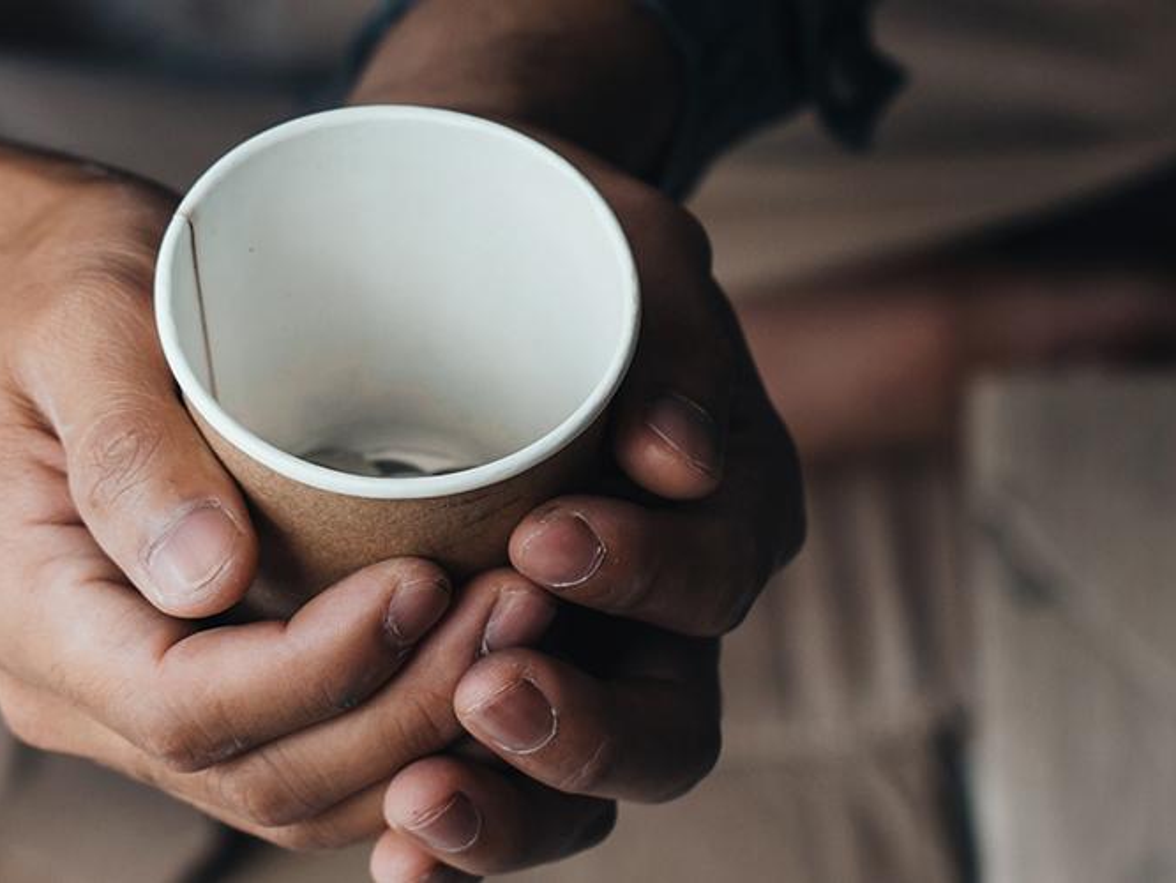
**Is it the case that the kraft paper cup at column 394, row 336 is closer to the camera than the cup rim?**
No.

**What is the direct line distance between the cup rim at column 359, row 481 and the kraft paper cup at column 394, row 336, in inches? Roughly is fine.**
3

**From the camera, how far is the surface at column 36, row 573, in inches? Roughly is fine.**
19

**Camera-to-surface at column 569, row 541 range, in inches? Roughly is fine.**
18

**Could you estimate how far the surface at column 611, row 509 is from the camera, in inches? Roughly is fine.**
18

